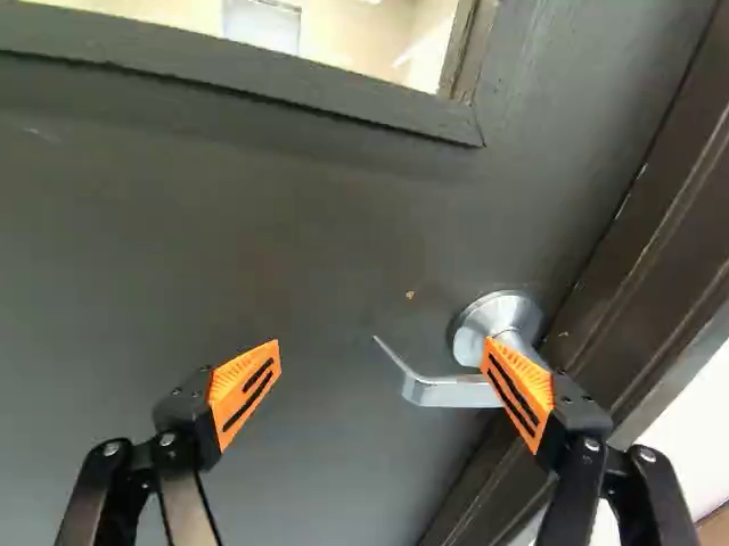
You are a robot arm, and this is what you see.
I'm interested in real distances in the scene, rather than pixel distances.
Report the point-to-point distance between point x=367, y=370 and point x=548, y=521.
approx 187 millimeters
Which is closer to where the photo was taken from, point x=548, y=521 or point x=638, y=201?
Point x=548, y=521 is nearer.
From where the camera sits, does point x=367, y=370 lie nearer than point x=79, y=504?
no
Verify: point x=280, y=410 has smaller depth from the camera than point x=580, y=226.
no
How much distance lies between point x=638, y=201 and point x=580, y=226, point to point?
About 41 millimeters, straight-line.
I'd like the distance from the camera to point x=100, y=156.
Its depth is about 155 millimeters.
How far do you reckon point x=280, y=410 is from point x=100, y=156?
Around 238 millimeters, point to point.
